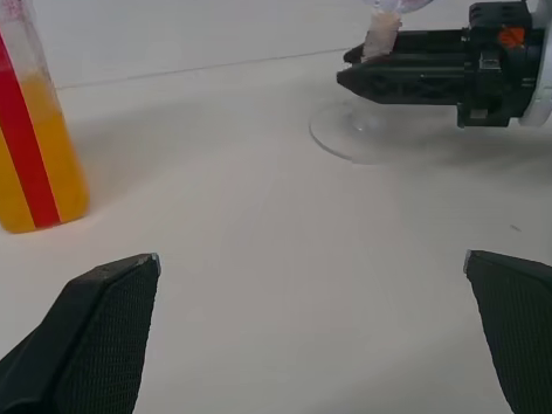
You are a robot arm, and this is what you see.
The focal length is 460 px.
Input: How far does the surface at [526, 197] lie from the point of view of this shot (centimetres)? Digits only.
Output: 26.2
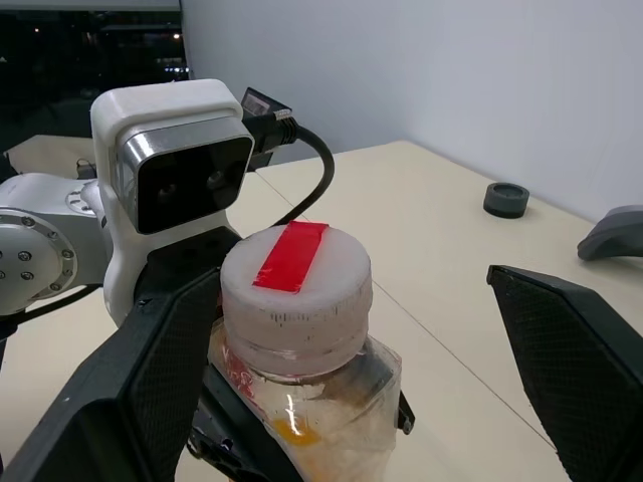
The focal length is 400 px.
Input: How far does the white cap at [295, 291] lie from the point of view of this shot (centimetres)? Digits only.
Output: 9.3
